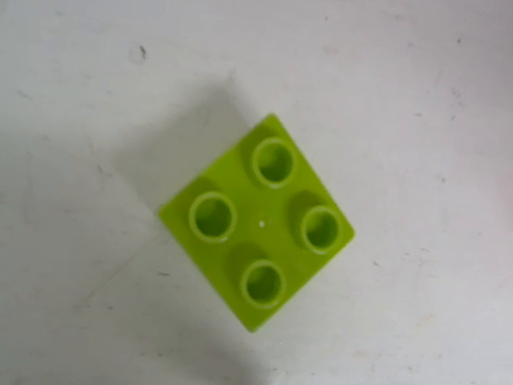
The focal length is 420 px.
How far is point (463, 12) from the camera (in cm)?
11.6
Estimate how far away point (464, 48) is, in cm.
11.7
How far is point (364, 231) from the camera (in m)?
0.113
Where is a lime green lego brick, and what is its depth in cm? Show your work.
Position in the image: (256, 221)
Endpoints: (212, 164), (309, 279)
Apparent size = √((309 - 212)² + (279 - 164)²) = 150 px
True size ≈ 3.0 cm
Depth = focal length · true size / apparent size = 420 · 3.0 / 150 = 8.4 cm
